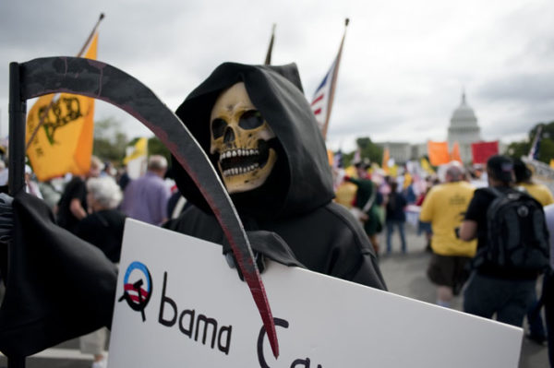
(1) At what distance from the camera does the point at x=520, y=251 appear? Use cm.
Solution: 327.8
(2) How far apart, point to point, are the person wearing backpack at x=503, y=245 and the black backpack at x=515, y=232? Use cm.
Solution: 10.7
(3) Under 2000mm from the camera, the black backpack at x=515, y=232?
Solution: No
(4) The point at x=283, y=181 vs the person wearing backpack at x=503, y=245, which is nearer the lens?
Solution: point at x=283, y=181
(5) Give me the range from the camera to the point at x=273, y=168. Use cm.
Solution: 220.4
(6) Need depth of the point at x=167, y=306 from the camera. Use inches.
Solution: 72.8
